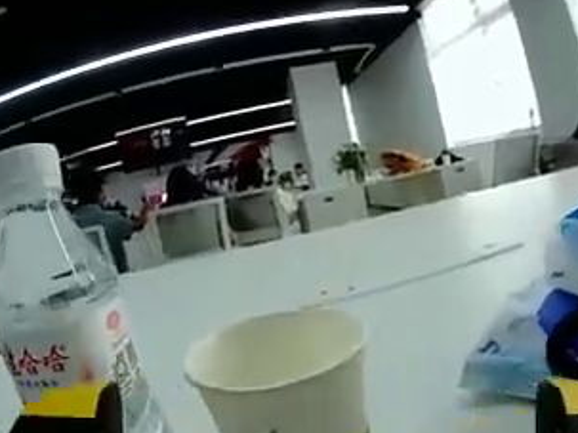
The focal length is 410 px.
At what distance from the camera does the point at (392, 75) appear? [meters] No need to be exact. Tell me briefly.
From the viewpoint of this photo, the point at (392, 75) is 5.5 metres away.
Does the point at (10, 237) appear closer to the camera than the point at (248, 237) in this picture? True or false?
true
State how much farther from the camera the point at (216, 117) is than the point at (340, 250). [meters] No need to be exact. Tell me briefly.
The front-to-back separation from the point at (340, 250) back to the point at (216, 117) is 4.8 metres.
